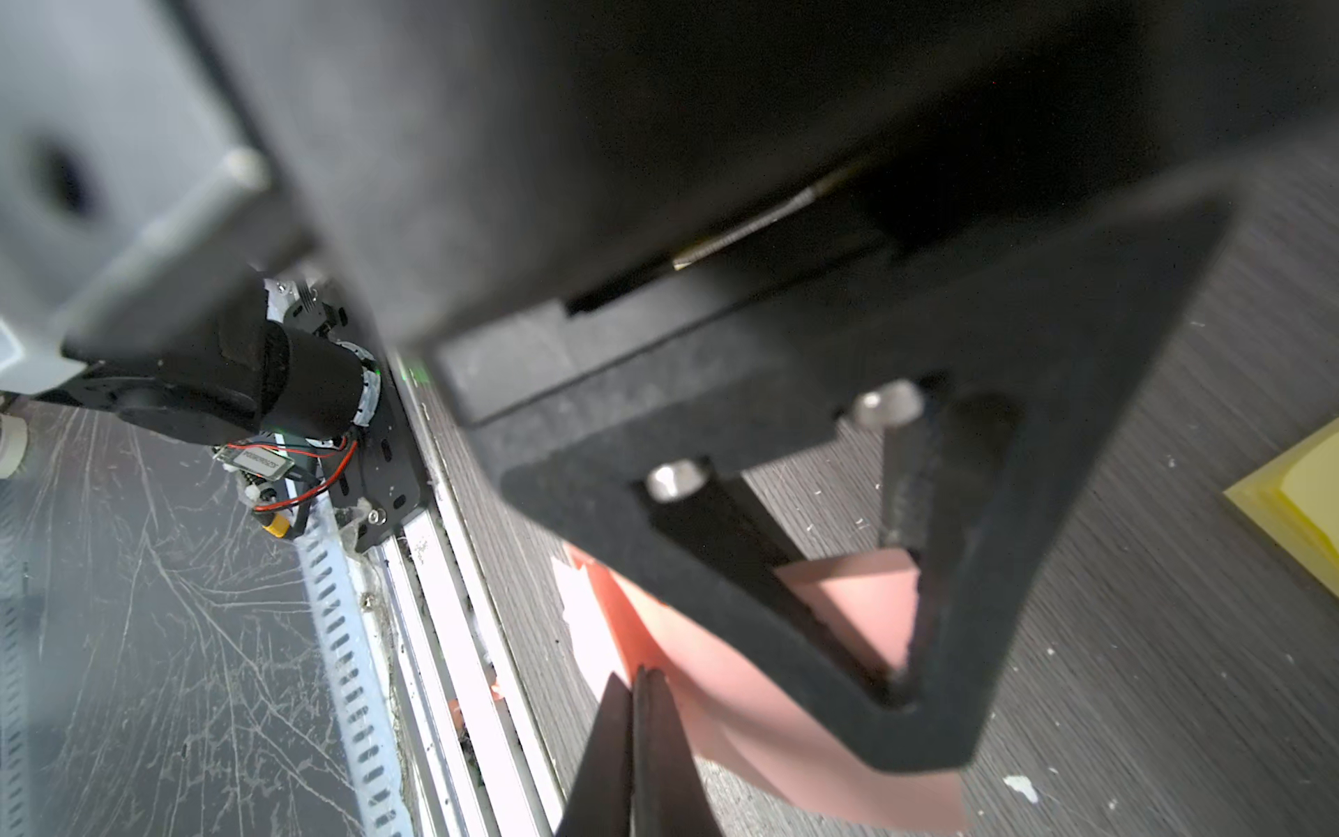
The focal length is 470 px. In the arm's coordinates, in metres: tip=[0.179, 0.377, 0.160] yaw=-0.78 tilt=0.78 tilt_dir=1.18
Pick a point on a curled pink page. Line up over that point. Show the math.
Curled pink page: pixel (746, 725)
Going straight down, the gripper lands at: (753, 609)
Error right in the image ≈ 0.020 m
Error up in the image ≈ -0.003 m
Image right, in the arm's axes = (cos(yaw), sin(yaw)) = (cos(-0.78), sin(-0.78)) = (0.711, -0.703)
Image up, in the arm's axes = (-sin(yaw), cos(yaw)) = (0.703, 0.711)
Move = error right × image right + error up × image up = 0.020 × (0.711, -0.703) + (-0.003) × (0.703, 0.711) = (0.012, -0.016) m
Goal = tip + move = (0.179, 0.377) + (0.012, -0.016) = (0.191, 0.361) m
Length of the move = √(0.012² + (-0.016)²) = 0.02000 m
Already lined up (within 0.02 m)? 0.02000 ≥ 0.02, so no
